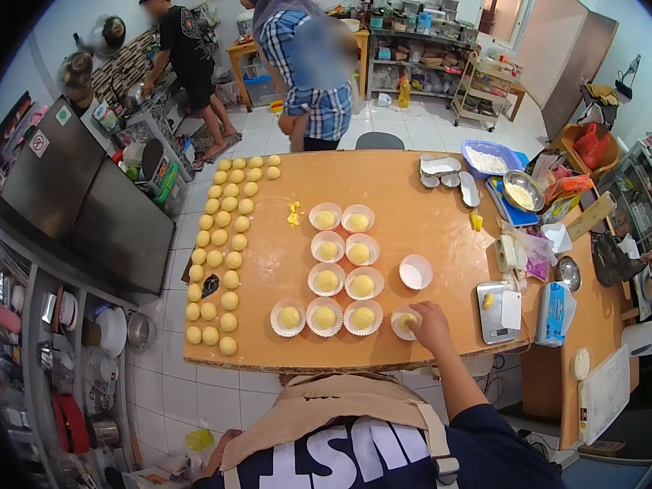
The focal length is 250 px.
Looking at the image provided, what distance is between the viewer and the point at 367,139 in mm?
1239

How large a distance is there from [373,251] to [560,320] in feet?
1.978

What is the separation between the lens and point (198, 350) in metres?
0.590

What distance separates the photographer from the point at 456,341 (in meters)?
0.549

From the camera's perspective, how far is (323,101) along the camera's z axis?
0.796 meters

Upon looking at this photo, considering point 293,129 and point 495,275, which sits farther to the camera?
point 293,129

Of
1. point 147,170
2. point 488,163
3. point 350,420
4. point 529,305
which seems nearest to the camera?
point 350,420

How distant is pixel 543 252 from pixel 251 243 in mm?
896

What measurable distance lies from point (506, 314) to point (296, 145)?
3.142 feet

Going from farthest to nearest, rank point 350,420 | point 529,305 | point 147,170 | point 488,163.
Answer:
point 147,170, point 488,163, point 529,305, point 350,420

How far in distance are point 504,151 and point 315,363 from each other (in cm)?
101.4

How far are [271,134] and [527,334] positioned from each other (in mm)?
2201

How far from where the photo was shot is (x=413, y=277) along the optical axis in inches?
24.88

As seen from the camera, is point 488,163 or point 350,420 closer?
point 350,420

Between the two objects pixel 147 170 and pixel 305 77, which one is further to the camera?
pixel 147 170

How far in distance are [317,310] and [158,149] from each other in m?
1.546

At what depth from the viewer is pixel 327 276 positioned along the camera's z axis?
652mm

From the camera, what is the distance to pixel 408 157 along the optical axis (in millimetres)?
815

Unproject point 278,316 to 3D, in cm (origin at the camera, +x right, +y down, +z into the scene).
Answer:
(-12.3, 18.3, 61.8)

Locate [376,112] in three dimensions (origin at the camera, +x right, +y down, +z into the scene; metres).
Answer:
(0.451, -1.255, 2.098)

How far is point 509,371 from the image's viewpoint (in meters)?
1.028

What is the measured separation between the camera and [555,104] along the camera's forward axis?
1.713 meters

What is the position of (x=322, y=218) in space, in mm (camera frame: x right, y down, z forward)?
(-12, -77, 736)
